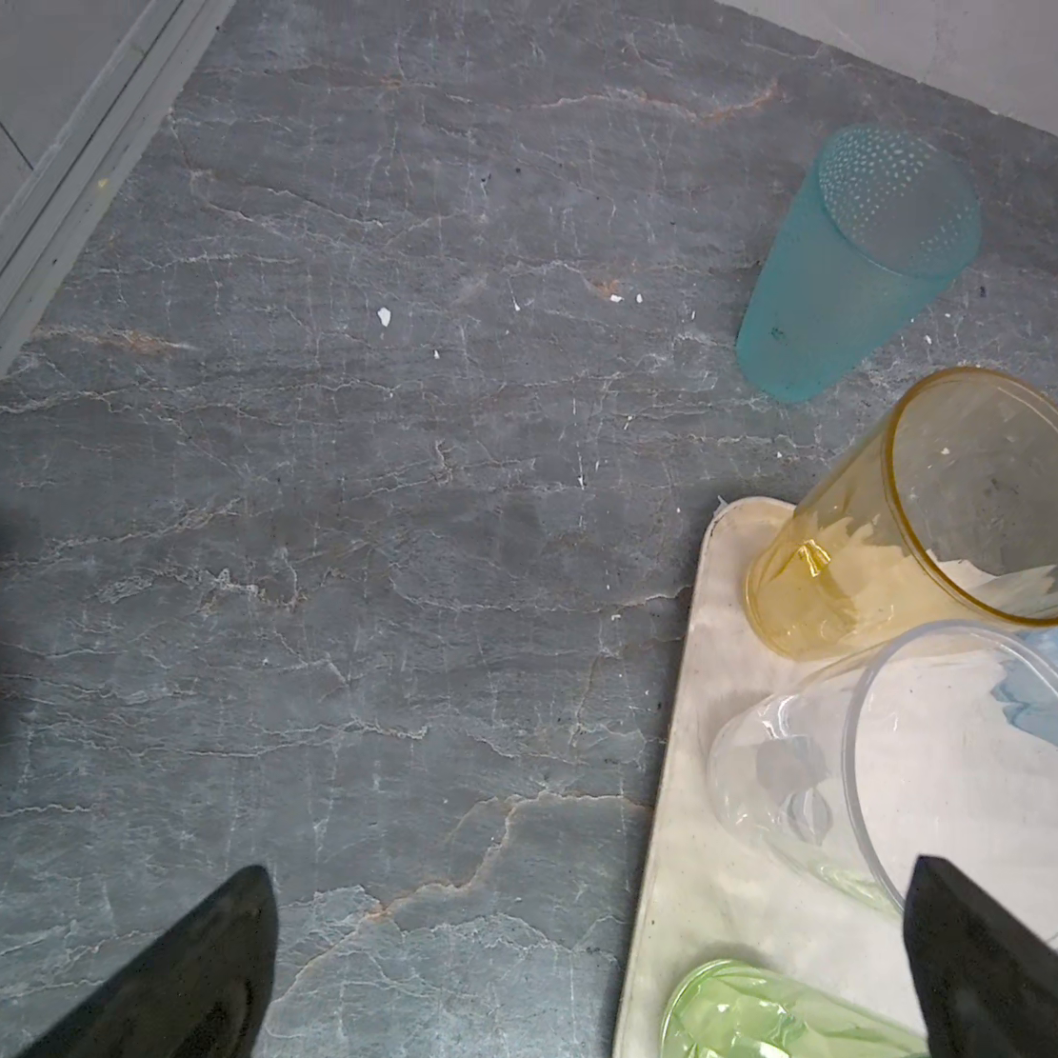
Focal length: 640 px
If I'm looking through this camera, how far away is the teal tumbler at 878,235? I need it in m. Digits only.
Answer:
0.269
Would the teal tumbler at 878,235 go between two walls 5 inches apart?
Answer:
Yes.
